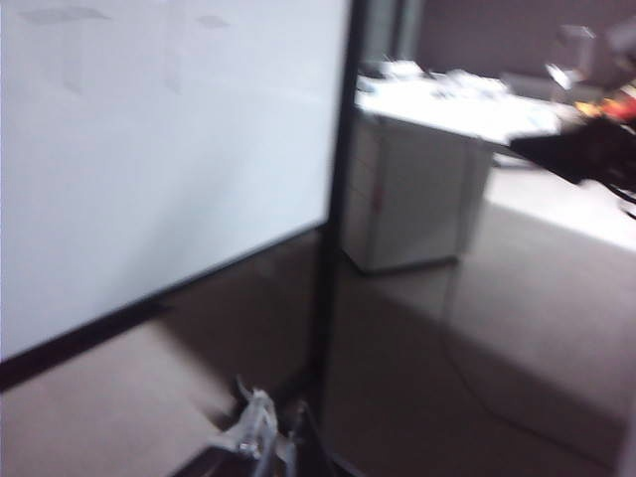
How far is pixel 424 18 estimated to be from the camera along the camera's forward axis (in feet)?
5.678

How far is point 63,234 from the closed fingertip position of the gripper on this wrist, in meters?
0.406

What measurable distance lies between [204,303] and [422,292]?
841mm

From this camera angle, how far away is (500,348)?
4.918ft

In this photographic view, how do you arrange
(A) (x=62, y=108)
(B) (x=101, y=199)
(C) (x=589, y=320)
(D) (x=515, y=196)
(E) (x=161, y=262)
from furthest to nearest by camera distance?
(D) (x=515, y=196), (C) (x=589, y=320), (E) (x=161, y=262), (B) (x=101, y=199), (A) (x=62, y=108)

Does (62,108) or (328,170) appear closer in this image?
(62,108)

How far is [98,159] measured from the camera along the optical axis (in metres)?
0.422

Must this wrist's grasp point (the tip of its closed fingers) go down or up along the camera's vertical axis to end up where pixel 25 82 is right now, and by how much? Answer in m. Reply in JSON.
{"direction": "up", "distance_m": 0.161}

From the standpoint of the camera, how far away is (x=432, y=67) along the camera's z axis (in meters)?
1.762

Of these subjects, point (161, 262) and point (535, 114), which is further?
point (535, 114)

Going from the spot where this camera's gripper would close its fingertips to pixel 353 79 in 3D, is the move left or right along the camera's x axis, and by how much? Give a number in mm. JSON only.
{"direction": "right", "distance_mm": 48}

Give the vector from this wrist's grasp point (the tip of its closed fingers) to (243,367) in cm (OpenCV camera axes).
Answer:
(-25.0, 36.3, 132.3)

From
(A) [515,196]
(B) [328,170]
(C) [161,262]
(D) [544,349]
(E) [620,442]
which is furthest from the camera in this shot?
(A) [515,196]

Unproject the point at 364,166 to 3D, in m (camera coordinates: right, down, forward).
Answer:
(0.146, -0.284, 1.747)

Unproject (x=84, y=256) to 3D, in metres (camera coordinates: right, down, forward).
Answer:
(-0.238, 0.017, 0.447)

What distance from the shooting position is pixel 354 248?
194.2 cm

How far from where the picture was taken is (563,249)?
2.138 metres

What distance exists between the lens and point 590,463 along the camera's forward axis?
44.55 inches

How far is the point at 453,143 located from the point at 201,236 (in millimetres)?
734

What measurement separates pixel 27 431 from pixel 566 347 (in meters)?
1.630

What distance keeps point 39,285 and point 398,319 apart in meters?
1.332

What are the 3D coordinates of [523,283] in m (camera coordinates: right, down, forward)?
(0.807, 0.181, 1.857)

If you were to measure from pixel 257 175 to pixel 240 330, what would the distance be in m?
1.078

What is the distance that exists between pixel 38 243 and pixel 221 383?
1043mm

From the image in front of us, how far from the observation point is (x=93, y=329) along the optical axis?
1.588ft

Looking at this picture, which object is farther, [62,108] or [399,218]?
[399,218]

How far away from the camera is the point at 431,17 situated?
170.9 cm
